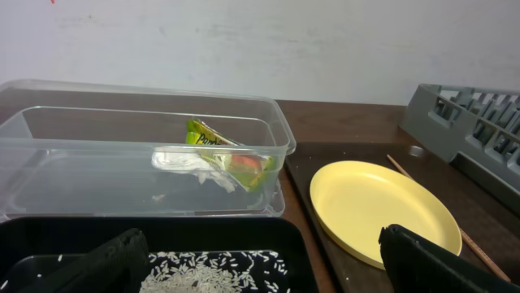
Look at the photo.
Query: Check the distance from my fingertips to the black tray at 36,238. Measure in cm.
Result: approx. 24.7 centimetres
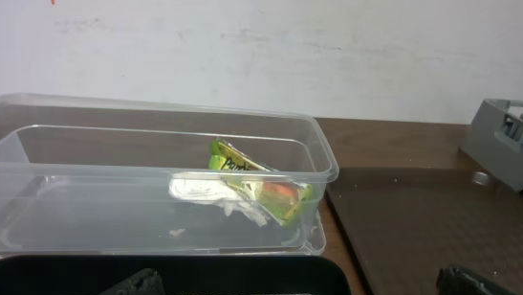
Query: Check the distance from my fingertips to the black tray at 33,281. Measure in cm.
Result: approx. 24.7 centimetres
